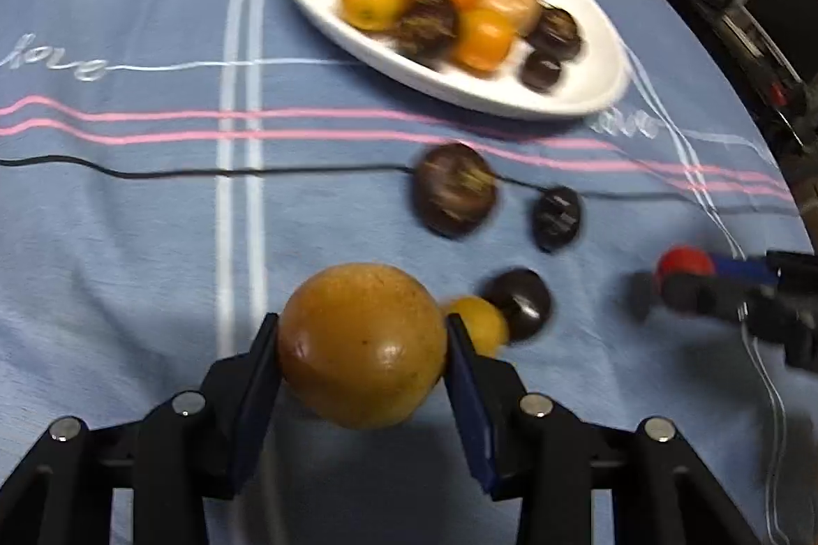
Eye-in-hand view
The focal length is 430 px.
### Before I do anything, I need to know how wide the yellow-orange fruit is.
I'd say 0.042 metres.

### Could you figure out which of the white oval plate and the yellow-orange fruit is farther away?
I'd go with the white oval plate.

